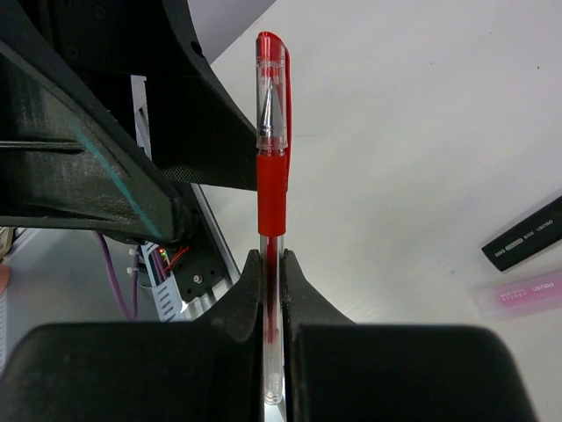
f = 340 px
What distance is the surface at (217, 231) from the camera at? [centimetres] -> 44.7 centimetres
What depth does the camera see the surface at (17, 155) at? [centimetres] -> 10.6 centimetres
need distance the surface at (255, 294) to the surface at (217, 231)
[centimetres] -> 35.9 centimetres
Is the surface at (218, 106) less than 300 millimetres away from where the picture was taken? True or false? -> true
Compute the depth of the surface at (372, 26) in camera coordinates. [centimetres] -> 43.8 centimetres
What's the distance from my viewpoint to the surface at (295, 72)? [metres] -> 0.479 metres
